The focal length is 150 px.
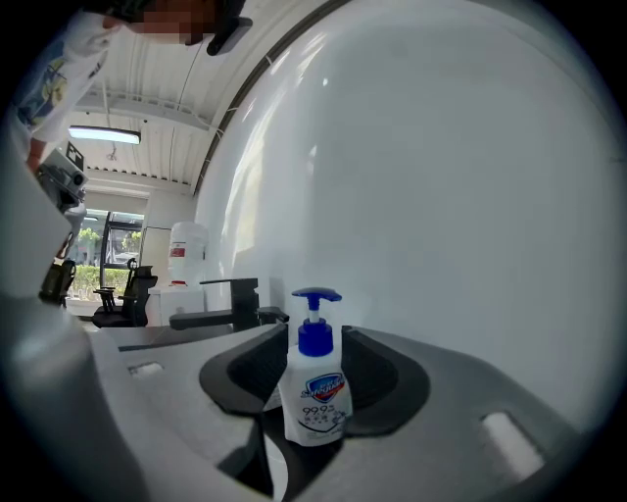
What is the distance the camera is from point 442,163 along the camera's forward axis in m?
0.108

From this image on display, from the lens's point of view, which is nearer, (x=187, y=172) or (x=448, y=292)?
(x=448, y=292)

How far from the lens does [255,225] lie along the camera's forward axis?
36.8 centimetres

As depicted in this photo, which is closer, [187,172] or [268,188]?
[268,188]

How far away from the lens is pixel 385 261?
0.488 ft

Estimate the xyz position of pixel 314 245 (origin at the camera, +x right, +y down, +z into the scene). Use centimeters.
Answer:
(-0.1, -1.1, 22.0)

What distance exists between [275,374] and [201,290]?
1.047 metres

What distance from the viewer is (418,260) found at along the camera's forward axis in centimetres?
12.6

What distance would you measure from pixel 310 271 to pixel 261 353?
0.513 feet

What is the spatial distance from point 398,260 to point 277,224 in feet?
0.766

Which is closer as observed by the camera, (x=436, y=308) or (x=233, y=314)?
(x=436, y=308)

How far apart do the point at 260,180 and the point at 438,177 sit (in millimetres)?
406

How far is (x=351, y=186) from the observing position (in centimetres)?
18.2

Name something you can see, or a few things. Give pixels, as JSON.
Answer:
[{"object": "blue pump", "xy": [315, 397]}]

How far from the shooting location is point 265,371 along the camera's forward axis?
74 mm

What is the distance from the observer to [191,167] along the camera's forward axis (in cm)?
203.0

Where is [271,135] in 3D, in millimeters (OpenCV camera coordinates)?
(-132, -357, 370)

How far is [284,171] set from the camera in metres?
0.296
